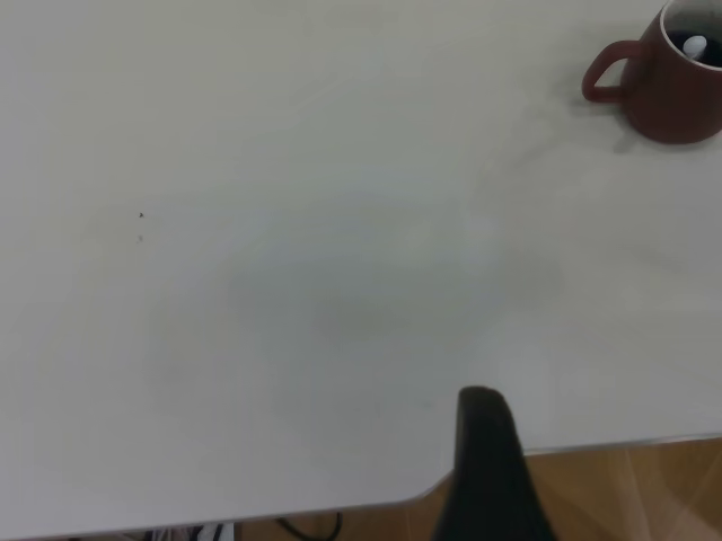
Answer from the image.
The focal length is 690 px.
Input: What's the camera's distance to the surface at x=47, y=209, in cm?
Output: About 52.9 cm.
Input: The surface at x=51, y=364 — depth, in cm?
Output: About 47.6 cm.
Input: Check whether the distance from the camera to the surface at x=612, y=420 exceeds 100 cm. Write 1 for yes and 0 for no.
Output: 0
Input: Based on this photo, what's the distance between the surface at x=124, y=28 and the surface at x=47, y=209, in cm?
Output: About 18.6 cm.
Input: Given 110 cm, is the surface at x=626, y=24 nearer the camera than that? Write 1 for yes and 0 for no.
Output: 1
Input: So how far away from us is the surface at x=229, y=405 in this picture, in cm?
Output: About 46.2 cm.
